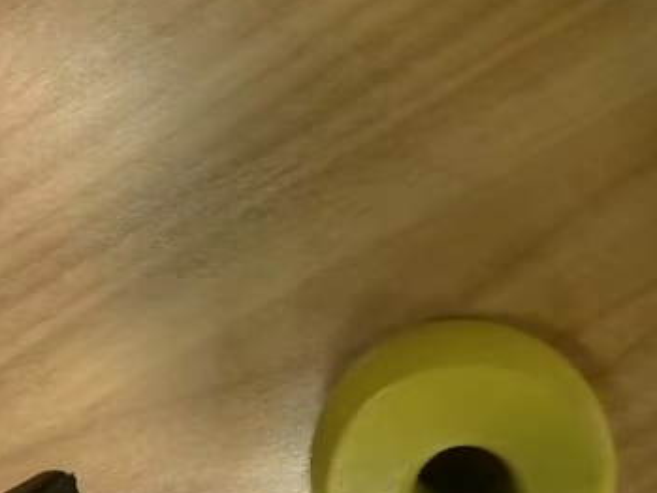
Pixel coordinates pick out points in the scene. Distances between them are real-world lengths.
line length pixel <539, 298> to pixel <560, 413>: 2.3cm
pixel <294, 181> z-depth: 12.3cm
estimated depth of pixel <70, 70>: 12.4cm
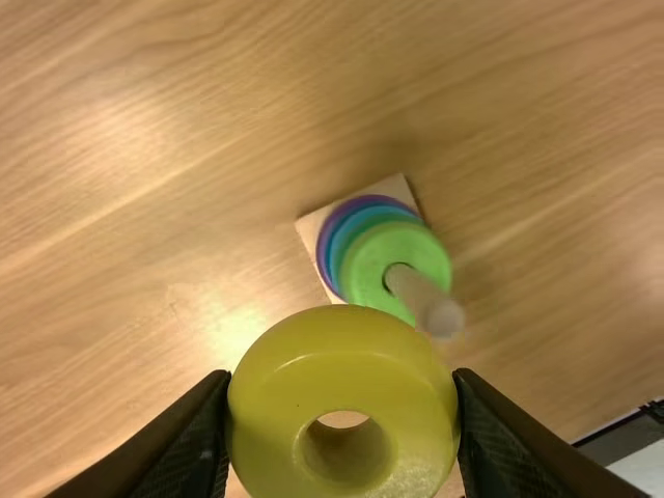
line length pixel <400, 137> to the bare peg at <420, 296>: 19.1cm
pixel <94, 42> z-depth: 28.3cm
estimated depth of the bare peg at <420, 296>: 13.9cm
